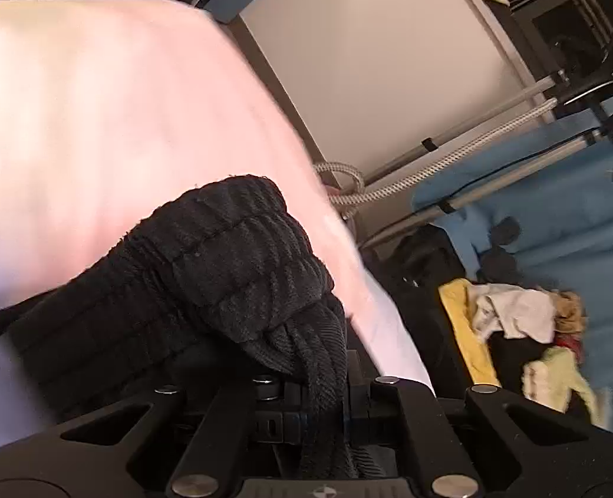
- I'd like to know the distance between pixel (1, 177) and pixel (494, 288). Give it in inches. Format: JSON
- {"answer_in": 43.3}
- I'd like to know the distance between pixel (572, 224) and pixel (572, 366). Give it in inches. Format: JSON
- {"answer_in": 17.5}
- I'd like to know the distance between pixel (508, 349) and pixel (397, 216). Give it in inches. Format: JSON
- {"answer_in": 18.5}
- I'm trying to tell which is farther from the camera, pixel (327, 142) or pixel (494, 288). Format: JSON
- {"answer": "pixel (327, 142)"}
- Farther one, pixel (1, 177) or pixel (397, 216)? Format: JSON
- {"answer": "pixel (397, 216)"}
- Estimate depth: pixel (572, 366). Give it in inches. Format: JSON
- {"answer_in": 40.7}
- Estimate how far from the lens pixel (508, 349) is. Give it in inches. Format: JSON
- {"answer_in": 39.5}
